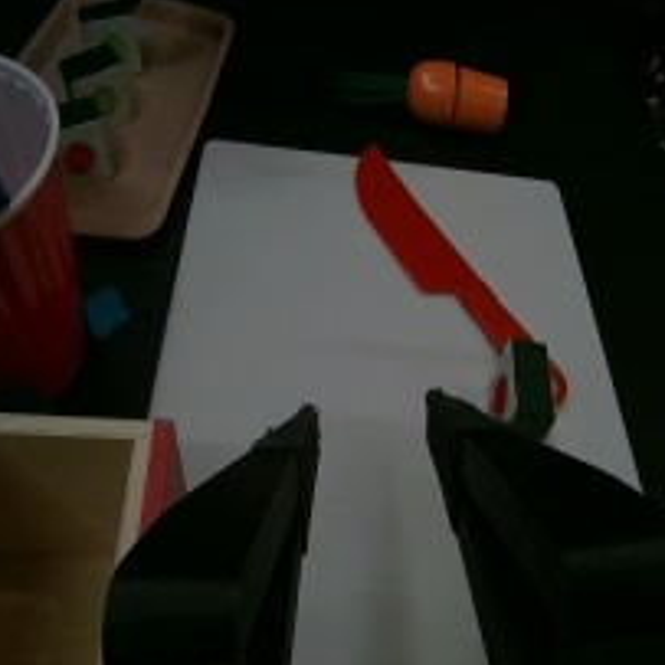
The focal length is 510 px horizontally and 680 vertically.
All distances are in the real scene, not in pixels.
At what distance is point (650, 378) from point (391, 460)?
16.8 centimetres

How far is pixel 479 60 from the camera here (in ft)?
1.458

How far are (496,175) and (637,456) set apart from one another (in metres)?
0.177

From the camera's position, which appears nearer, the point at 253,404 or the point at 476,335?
the point at 253,404

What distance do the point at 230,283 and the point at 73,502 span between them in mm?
140

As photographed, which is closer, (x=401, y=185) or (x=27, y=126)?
(x=27, y=126)

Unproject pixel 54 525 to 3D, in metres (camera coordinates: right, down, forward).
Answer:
(-0.108, 0.056, 0.198)

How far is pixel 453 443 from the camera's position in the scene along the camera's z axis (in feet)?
0.392

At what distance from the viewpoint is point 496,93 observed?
0.371m

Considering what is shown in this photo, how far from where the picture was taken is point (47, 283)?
219 millimetres

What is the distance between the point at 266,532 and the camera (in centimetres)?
9.3

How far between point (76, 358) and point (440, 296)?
0.205m

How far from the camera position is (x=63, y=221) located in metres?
0.223

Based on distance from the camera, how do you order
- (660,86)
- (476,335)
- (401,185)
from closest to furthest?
1. (476,335)
2. (401,185)
3. (660,86)

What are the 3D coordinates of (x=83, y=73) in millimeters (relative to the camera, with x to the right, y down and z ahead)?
(-161, -126, 332)

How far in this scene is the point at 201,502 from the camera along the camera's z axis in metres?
0.094

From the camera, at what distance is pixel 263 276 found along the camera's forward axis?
0.307m

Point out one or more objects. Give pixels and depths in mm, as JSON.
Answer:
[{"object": "red knife", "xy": [427, 237], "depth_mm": 325}, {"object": "white cutting board", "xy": [273, 309], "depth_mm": 296}]
